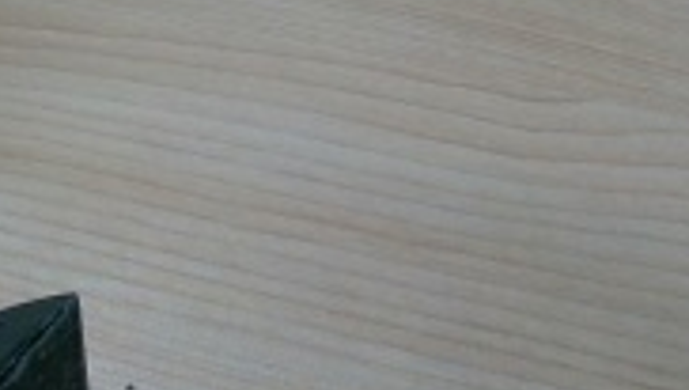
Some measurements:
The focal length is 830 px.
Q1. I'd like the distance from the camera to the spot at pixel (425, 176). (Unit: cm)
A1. About 17.6 cm from the camera.

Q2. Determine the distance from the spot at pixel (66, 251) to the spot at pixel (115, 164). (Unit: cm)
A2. Around 2.5 cm, point to point.

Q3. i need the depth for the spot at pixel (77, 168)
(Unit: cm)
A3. The spot at pixel (77, 168) sits about 18.4 cm away.

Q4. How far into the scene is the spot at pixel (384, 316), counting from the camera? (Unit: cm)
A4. It's about 15.3 cm away.

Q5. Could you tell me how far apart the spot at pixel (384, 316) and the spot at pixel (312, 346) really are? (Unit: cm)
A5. It's about 1.5 cm.

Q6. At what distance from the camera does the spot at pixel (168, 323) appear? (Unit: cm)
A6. Maybe 15.4 cm.

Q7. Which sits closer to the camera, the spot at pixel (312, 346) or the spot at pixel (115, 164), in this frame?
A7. It looks like the spot at pixel (312, 346) is nearer.

